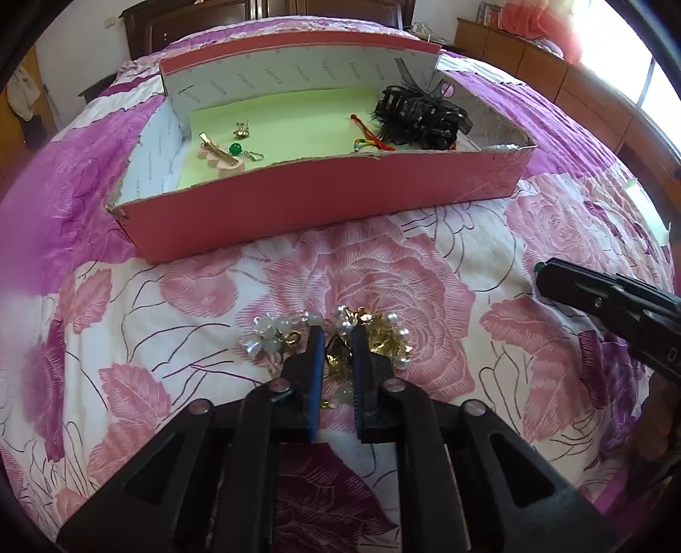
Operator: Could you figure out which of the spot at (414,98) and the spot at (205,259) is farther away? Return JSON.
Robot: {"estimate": "spot at (414,98)"}
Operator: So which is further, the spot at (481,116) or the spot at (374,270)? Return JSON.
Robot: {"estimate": "spot at (481,116)"}
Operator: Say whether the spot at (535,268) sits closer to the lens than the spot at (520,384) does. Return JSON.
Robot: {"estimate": false}
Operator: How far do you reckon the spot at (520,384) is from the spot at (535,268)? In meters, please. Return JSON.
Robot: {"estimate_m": 0.066}
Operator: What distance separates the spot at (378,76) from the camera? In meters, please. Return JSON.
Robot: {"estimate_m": 0.208}
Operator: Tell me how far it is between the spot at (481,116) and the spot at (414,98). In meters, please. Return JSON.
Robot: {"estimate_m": 0.078}
